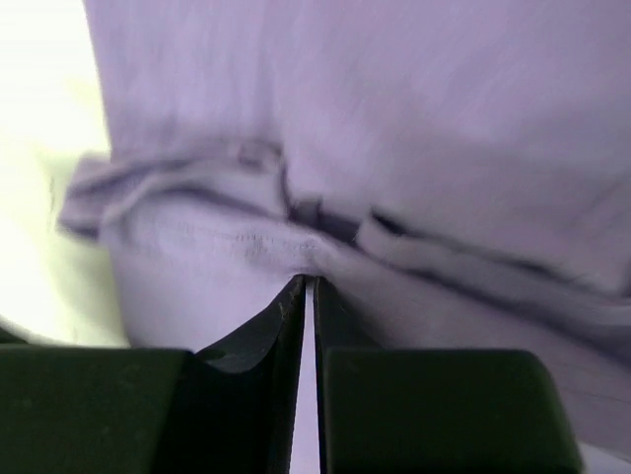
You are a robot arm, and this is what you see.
Q1. Please report the distance between the lens and the purple t-shirt at x=247, y=246.
[A] 55 centimeters
[B] 29 centimeters
[C] 15 centimeters
[D] 8 centimeters
A1. C

Q2. Is point x=469, y=165 less than 20 centimeters away from where the picture was taken?
[A] Yes
[B] No
A2. A

Q3. how far apart the purple t-shirt at x=247, y=246 and point x=438, y=42
[A] 10 centimeters
[B] 5 centimeters
A3. A

Q4. What's the depth of point x=438, y=42 in this frame?
[A] 10 centimeters
[B] 14 centimeters
A4. A

Q5. In this picture, how far from the camera is point x=511, y=185?
[A] 11 centimeters
[B] 6 centimeters
[C] 19 centimeters
[D] 3 centimeters
A5. A

